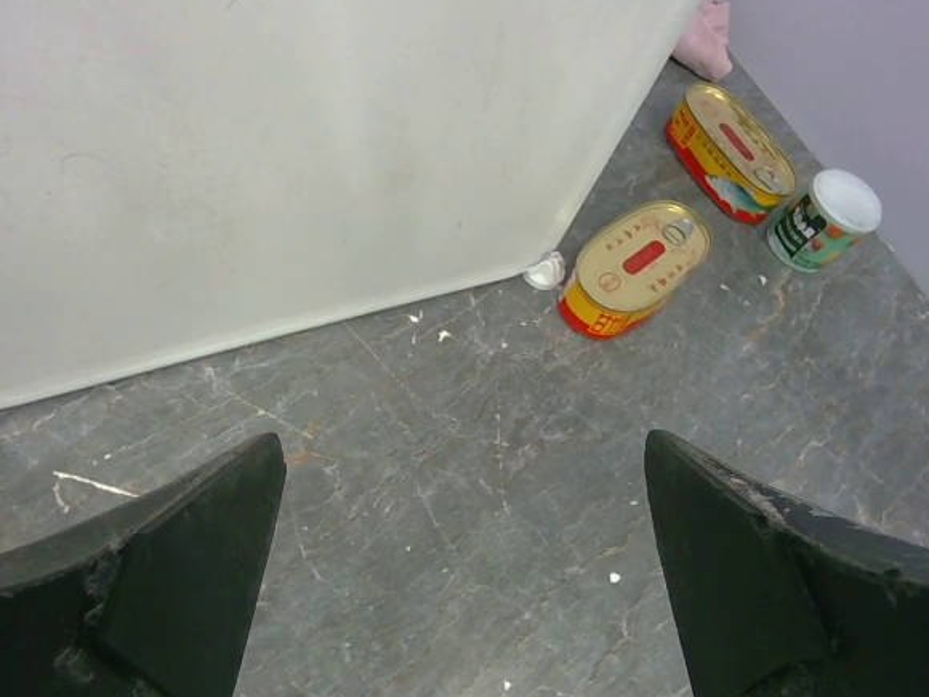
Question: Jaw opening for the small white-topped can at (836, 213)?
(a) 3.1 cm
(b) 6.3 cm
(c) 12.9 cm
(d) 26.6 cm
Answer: (b)

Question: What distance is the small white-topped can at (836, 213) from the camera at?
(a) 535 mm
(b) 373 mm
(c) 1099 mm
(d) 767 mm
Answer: (a)

